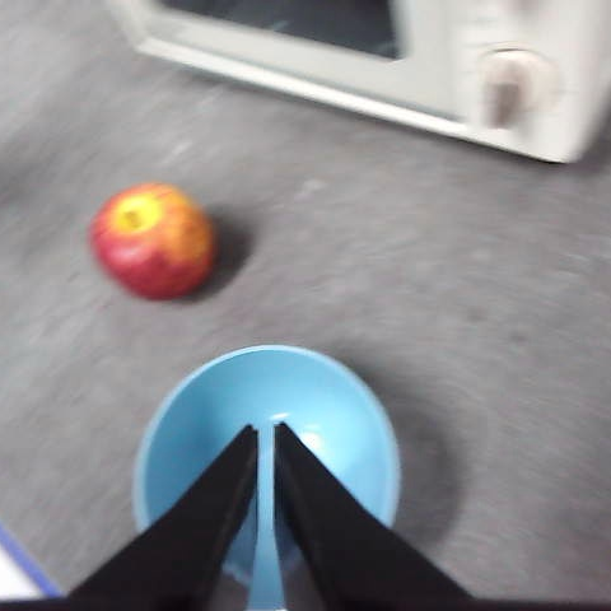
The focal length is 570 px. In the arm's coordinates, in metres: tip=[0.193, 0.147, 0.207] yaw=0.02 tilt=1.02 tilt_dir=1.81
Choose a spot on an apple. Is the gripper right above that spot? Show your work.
Apple: pixel (153, 241)
Where the gripper would land: (388, 585)
Error right in the image ≈ -0.106 m
Error up in the image ≈ 0.177 m
Image right, in the arm's axes = (cos(yaw), sin(yaw)) = (cos(0.02), sin(0.02)) = (1.000, 0.020)
Image up, in the arm's axes = (-sin(yaw), cos(yaw)) = (-0.020, 1.000)
Move = error right × image right + error up × image up = -0.106 × (1.000, 0.020) + 0.177 × (-0.020, 1.000) = (-0.110, 0.175) m
Goal = tip + move = (0.193, 0.147) + (-0.110, 0.175) = (0.083, 0.322) m
Length of the move = √((-0.110)² + 0.175²) = 0.207 m
Lined up (within 0.02 m)? 0.207 ≥ 0.02, so no
